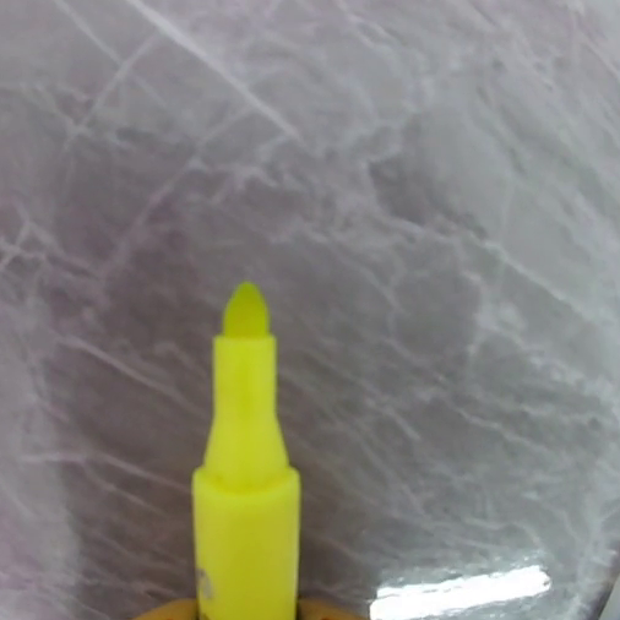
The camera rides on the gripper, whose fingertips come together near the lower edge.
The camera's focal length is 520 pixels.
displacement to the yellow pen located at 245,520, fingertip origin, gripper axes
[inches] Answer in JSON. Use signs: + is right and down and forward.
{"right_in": -0.1, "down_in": -1.5, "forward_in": -0.4}
